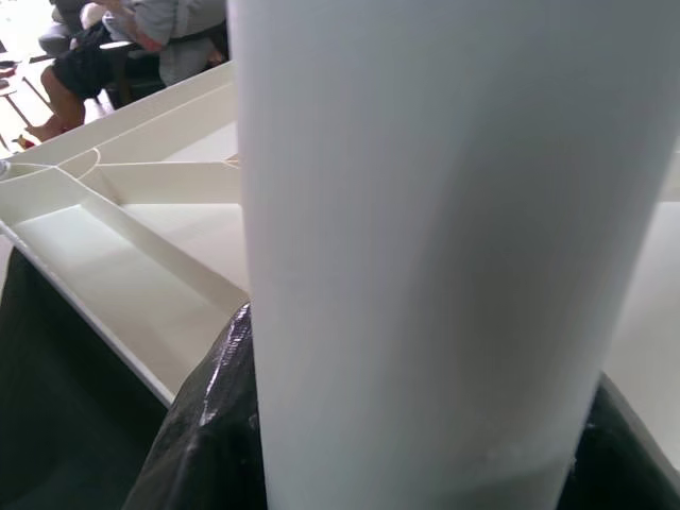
further back: the spot at pixel column 374, row 153 or the spot at pixel column 81, row 179: the spot at pixel column 81, row 179
Euclidean distance the leg @ column 424, row 266 to the spot at pixel column 374, row 153: 15mm
distance camera to the leg @ column 424, row 266: 52mm
true distance the spot at pixel column 259, row 495 to the spot at pixel column 167, row 422: 17mm
